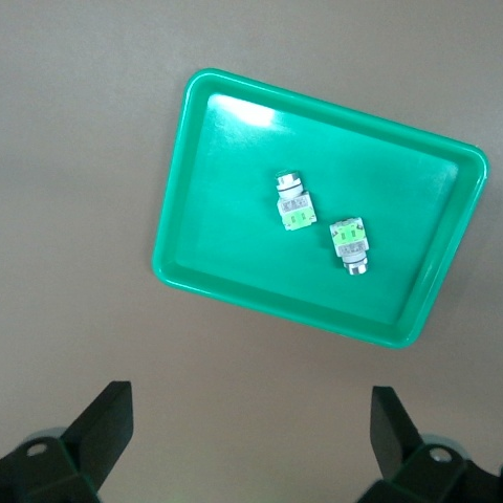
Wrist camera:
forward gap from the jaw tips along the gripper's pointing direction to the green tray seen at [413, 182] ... 32 centimeters.
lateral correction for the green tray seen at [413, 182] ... Right by 17 centimeters.
